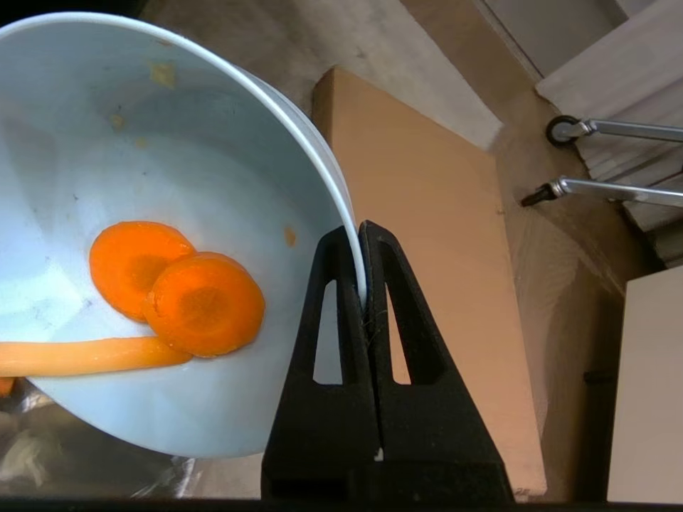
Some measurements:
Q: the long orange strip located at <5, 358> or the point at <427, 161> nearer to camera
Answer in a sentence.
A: The long orange strip located at <5, 358> is nearer the lens.
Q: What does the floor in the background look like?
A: It is a smooth floor in brown and grey tones.
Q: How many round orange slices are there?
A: There are two round orange slices.
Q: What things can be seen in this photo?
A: Bowl, orange slices, long orange strip, black gripper, brown panel, metal legs
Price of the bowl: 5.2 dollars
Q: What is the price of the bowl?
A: The bowl costs 5.2 dollars.
